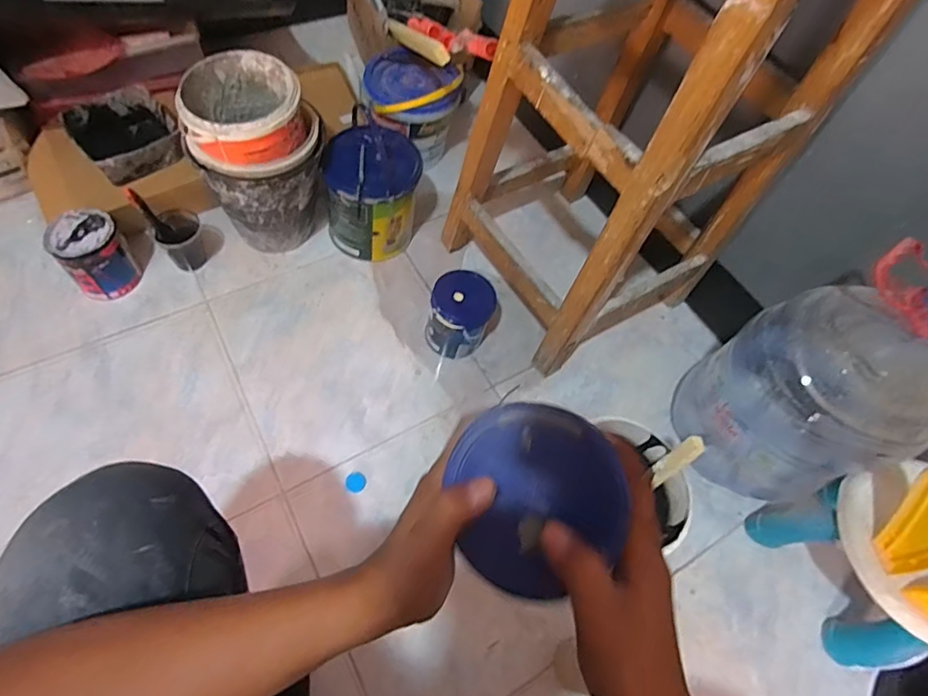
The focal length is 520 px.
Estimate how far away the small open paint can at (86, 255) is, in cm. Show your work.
Endpoints: (63, 214), (128, 294)
Physical span: about 18.2 cm
Span in the image = sqrt((128 - 63)^2 + (294 - 214)^2) = 103 px
Distance = focal length * physical span / span in the image = 520 * 18.2 / 103 = 91.9 cm
